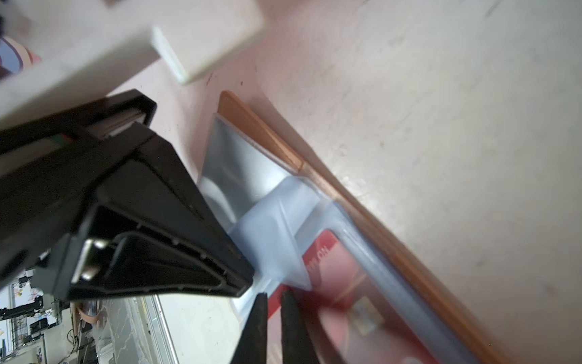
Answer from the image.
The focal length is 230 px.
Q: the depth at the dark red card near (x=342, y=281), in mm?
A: 84 mm
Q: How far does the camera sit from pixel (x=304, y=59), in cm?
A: 9 cm
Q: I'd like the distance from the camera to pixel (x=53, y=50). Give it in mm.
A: 50 mm
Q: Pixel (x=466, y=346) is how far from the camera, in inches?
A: 3 in
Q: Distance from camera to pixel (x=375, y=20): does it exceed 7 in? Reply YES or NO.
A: NO
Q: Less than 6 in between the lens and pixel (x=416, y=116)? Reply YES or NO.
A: YES
